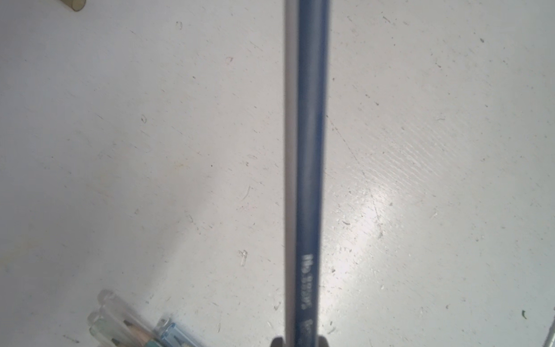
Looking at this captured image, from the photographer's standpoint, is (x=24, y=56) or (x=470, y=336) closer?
(x=24, y=56)

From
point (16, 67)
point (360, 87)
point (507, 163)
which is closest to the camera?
point (16, 67)

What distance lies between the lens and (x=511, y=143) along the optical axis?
0.753ft

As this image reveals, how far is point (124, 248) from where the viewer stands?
6.67 inches

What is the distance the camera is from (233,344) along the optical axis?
181 millimetres

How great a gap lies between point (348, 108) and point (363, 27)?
5.4 centimetres

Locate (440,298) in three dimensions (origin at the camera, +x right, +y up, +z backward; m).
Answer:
(0.118, -0.084, -0.213)

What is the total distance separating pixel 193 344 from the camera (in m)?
0.17

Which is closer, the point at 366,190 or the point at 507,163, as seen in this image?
the point at 366,190

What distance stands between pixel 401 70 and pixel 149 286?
209 mm

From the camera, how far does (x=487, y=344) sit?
0.22 meters

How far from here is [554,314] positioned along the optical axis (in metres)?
0.24

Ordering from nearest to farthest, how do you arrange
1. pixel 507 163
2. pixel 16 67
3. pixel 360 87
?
pixel 16 67
pixel 360 87
pixel 507 163

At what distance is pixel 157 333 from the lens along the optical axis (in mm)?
172

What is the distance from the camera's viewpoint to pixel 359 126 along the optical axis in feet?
0.66

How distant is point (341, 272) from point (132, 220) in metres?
0.13

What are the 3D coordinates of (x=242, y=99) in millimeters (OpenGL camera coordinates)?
(-20, 42, -186)

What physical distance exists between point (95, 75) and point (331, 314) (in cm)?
19.4

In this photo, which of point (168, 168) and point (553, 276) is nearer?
point (168, 168)

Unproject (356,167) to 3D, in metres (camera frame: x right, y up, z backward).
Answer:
(0.054, 0.003, -0.201)

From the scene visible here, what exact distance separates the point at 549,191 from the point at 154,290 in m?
0.30

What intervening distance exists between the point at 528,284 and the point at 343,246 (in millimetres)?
161

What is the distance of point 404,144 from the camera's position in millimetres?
209
